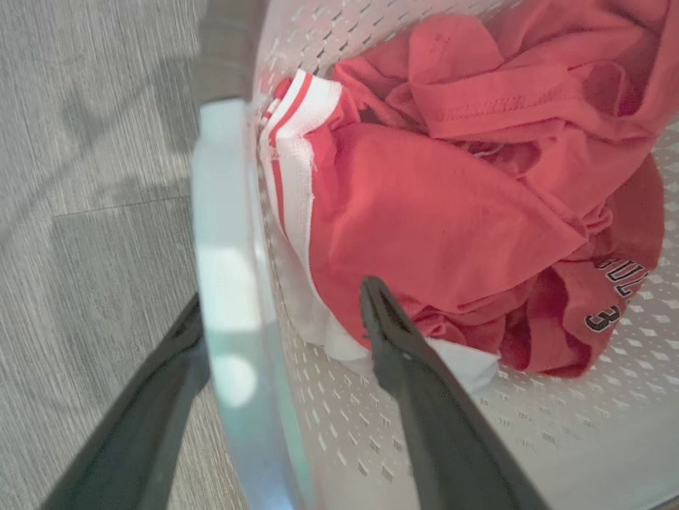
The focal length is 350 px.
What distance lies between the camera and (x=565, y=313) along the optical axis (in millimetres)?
200

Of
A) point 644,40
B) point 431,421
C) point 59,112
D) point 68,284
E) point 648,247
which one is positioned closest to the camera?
point 431,421

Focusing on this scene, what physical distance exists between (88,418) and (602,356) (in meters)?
0.336

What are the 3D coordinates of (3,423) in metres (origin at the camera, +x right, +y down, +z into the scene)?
(-0.232, 0.118, 0.212)

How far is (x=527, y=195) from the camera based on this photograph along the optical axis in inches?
6.26

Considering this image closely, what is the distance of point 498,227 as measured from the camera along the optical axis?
164 mm

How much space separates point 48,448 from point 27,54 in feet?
0.857

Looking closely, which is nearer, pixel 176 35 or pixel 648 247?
pixel 176 35

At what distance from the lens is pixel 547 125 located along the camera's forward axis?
0.152 m

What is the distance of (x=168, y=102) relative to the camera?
0.634ft

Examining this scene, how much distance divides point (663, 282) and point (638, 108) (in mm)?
129

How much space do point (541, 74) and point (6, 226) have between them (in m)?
0.289

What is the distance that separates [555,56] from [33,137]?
26.8 centimetres

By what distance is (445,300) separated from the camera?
17.5cm

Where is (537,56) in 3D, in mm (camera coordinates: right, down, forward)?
(82, -83, 148)

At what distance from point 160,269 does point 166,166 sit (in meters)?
0.067

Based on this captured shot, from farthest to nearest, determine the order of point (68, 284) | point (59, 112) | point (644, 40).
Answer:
point (68, 284) > point (59, 112) > point (644, 40)

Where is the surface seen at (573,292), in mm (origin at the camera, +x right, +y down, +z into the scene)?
(127, 21, 201)

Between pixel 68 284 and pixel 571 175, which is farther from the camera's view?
pixel 68 284

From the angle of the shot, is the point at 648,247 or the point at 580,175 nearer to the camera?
the point at 580,175

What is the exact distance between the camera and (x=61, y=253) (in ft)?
0.645

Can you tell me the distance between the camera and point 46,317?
0.203 meters

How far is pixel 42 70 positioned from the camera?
169 mm
